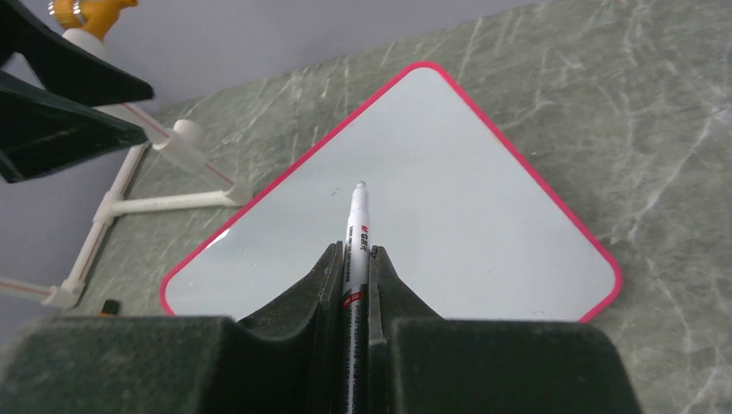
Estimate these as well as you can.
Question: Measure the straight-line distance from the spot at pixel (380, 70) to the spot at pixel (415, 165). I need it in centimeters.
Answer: approx 35.3 cm

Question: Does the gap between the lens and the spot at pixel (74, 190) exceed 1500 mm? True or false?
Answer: false

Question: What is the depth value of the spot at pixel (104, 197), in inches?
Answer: That's 29.9 in.

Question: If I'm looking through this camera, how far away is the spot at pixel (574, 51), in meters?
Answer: I'd estimate 0.495 m.

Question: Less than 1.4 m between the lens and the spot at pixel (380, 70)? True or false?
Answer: true

